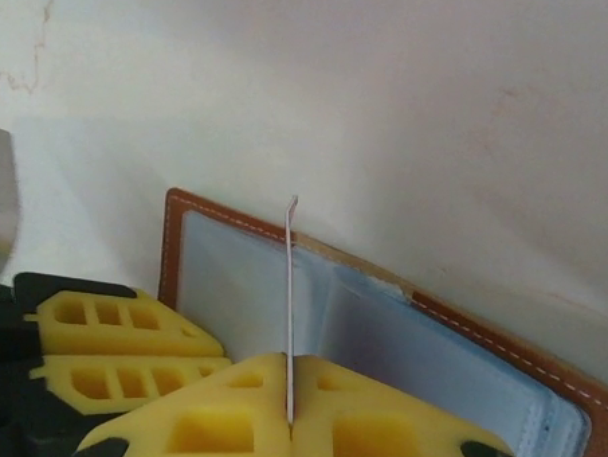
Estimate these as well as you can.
Range to the spot at (326, 213)?
15.5 centimetres

The spot at (295, 272) to the spot at (326, 213), how far?
2.1 centimetres

Measure the spot at (206, 209) to the spot at (324, 36), straight line.
7.4 centimetres

how far between the spot at (188, 289) and the spot at (457, 131)
11.8 centimetres

From where this photo was taken, how far away is the spot at (295, 272)?
16.2 centimetres

Can you tell me which is farther away, the spot at (117, 359) or the spot at (206, 209)?
the spot at (206, 209)

How far away from the viewer does the spot at (188, 289) sit?
19.9 centimetres

How far does the camera sit from the spot at (324, 36)?
14.8 centimetres

